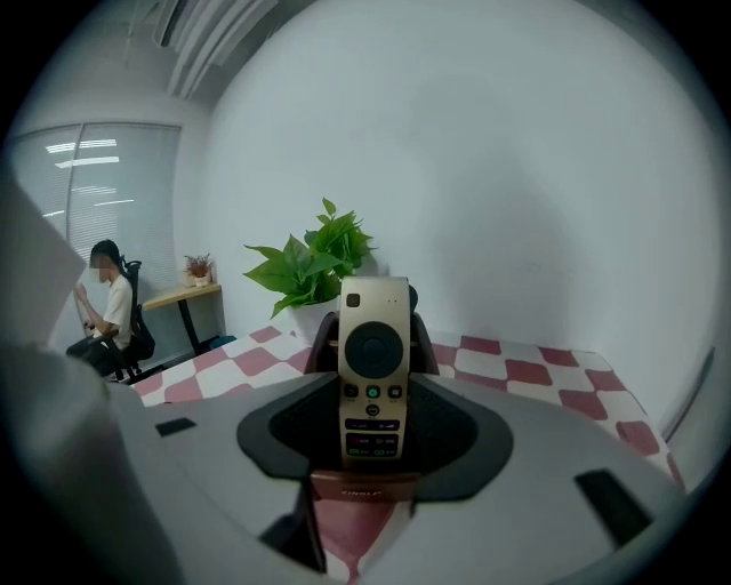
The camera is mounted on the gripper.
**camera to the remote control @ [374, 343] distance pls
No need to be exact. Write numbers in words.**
One hundred seven millimetres.

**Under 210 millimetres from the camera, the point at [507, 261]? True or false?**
False.

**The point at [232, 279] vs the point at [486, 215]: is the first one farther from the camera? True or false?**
True.

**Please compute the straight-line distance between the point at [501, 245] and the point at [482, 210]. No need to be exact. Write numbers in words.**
Seventy-seven millimetres.

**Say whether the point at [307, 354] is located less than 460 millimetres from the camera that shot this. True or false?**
True.

